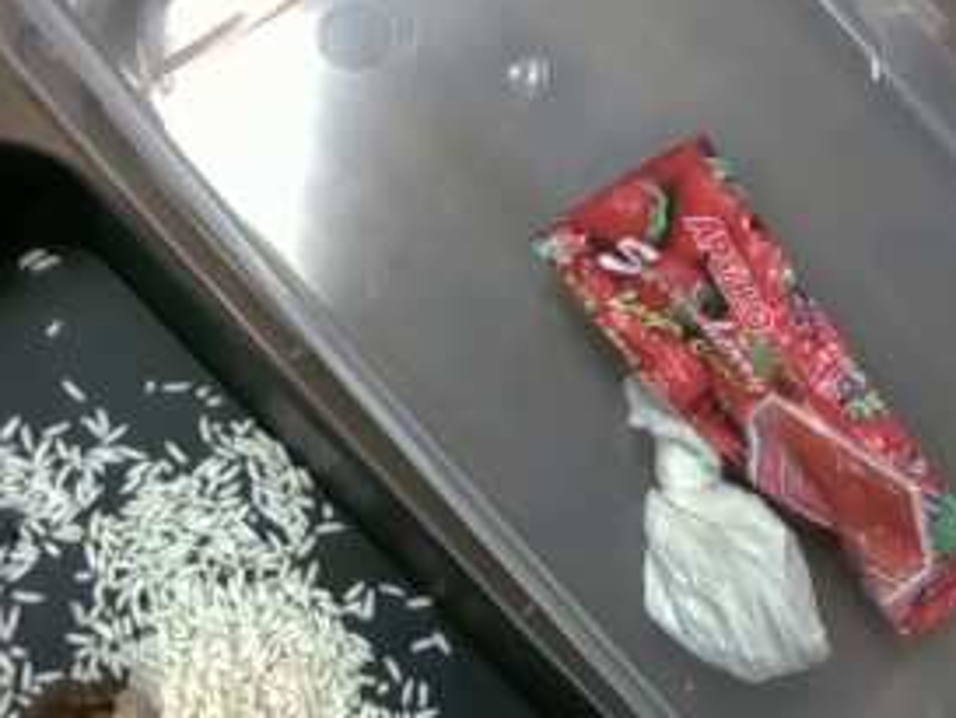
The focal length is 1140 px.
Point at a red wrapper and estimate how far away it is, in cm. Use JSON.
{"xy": [667, 257], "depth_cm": 28.0}
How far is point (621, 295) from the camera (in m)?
0.27
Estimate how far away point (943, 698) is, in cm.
29.6
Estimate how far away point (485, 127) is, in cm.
29.6
